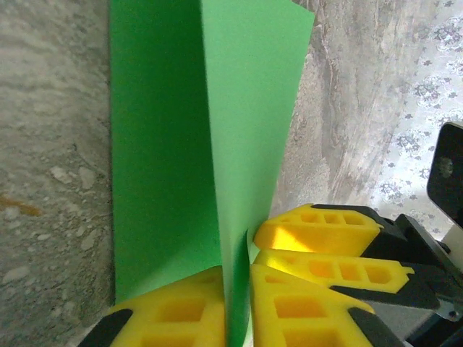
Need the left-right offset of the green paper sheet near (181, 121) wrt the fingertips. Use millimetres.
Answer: left 17 mm
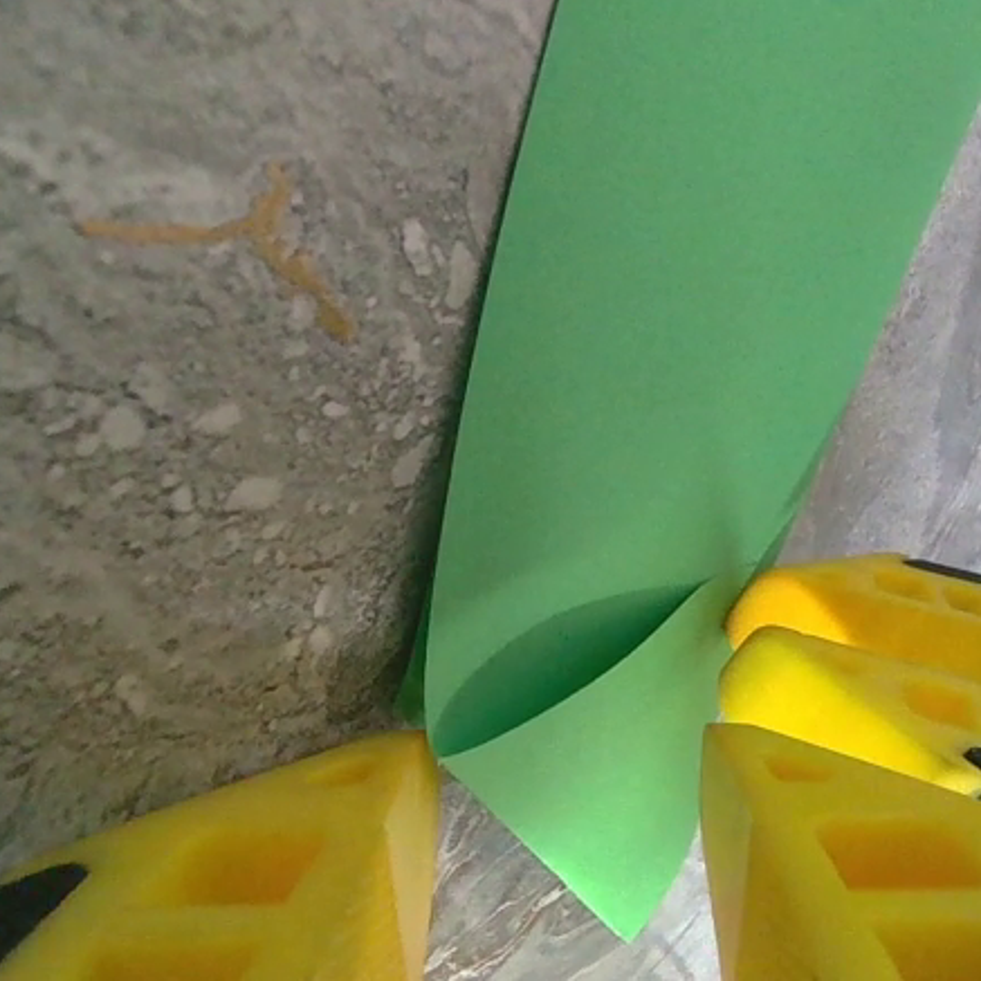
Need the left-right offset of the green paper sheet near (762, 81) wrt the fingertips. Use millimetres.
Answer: right 21 mm
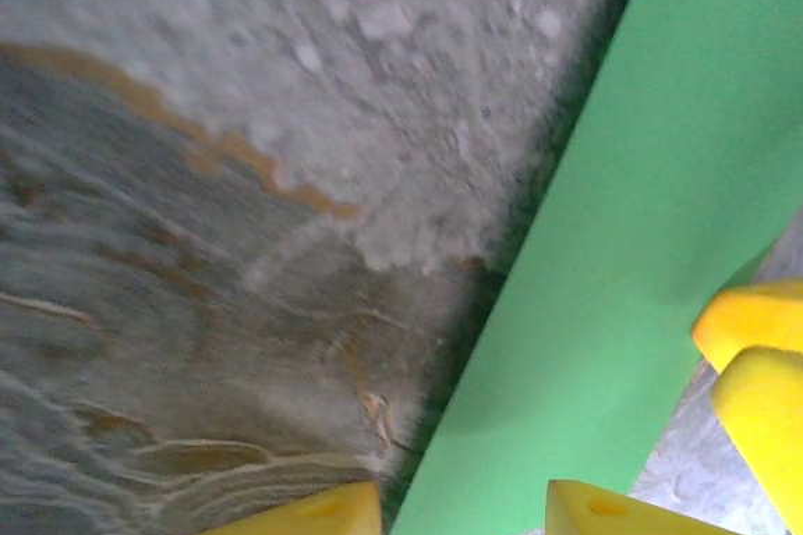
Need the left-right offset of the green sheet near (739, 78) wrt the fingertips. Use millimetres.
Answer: right 49 mm
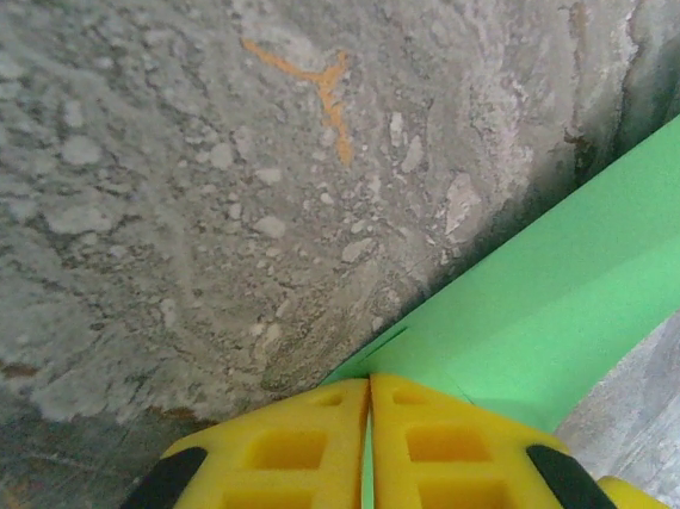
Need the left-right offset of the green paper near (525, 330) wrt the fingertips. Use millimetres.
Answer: right 40 mm
